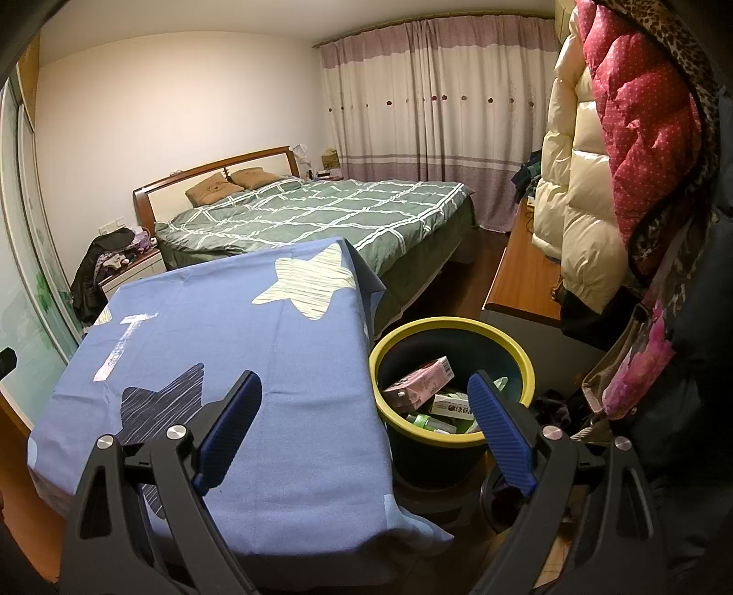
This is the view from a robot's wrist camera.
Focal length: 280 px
<question>Please tell me the depth of the point at 186,458 as seen from the camera. Use m.</question>
<answer>about 0.060 metres</answer>
<question>Any idea how far the point at 163,326 is from the point at 291,277, in m?</question>
<answer>about 0.271 metres</answer>
<question>which is deeper the point at 163,326 or the point at 318,225</question>
<answer>the point at 318,225</answer>
<question>Can you tell how far the point at 480,188 is from the camera, in m?</question>
<answer>about 2.661 metres</answer>
<question>Could you figure out which of the point at 465,371 and the point at 553,322 is farther away?</question>
<answer>the point at 553,322</answer>
<question>The point at 291,277 is how far from the camera, in m?</question>
<answer>about 0.527 metres</answer>
